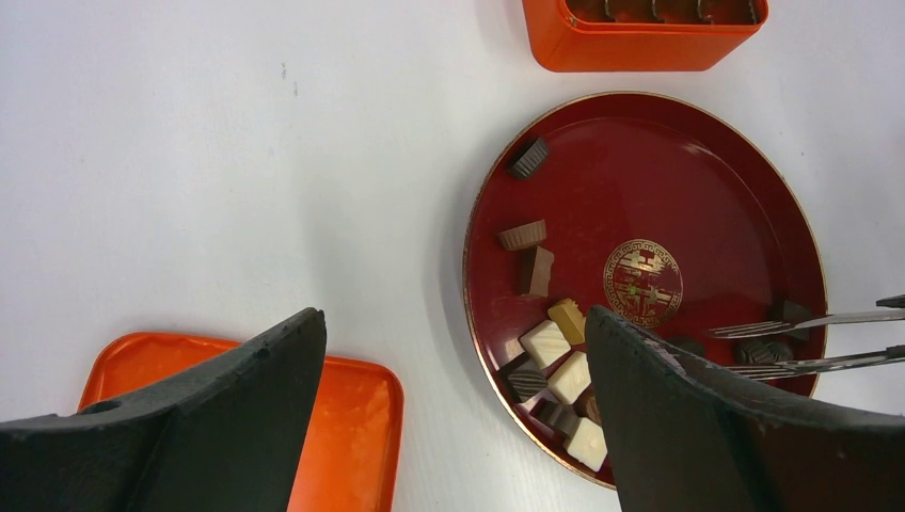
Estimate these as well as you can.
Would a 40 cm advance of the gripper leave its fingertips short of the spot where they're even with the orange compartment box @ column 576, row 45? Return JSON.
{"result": false}
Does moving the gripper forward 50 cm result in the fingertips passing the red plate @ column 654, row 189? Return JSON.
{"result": true}
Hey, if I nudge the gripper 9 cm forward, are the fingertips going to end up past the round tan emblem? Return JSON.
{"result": false}
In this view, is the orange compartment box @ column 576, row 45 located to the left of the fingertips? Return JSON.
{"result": false}
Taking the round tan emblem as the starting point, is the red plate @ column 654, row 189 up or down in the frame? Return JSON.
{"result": "up"}
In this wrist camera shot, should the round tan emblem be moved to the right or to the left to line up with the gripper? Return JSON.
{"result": "left"}
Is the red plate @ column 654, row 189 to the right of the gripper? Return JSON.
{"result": true}
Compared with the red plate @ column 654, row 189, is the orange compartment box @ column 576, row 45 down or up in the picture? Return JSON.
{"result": "up"}
